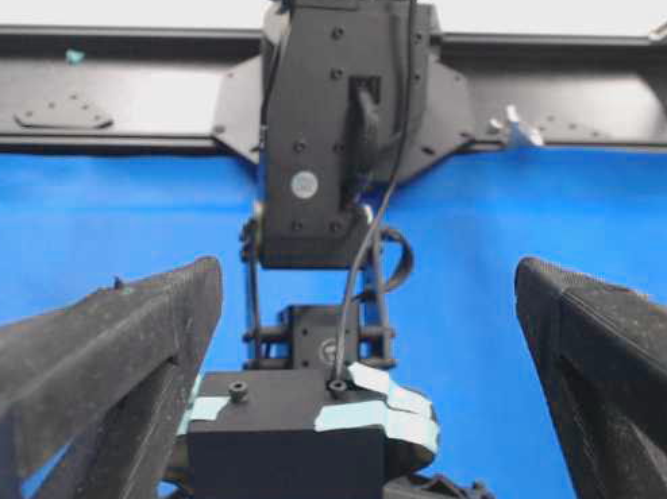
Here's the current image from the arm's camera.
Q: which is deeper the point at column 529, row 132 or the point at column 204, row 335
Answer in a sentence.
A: My answer is the point at column 529, row 132.
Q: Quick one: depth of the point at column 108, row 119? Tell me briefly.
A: Estimated at 69.3 centimeters.
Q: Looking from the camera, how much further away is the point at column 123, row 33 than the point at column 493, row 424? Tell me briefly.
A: Close to 29.8 centimeters.
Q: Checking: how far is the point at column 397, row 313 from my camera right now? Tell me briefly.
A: About 53.9 centimeters.
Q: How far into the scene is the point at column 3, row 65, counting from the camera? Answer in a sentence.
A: Its depth is about 76.0 centimeters.
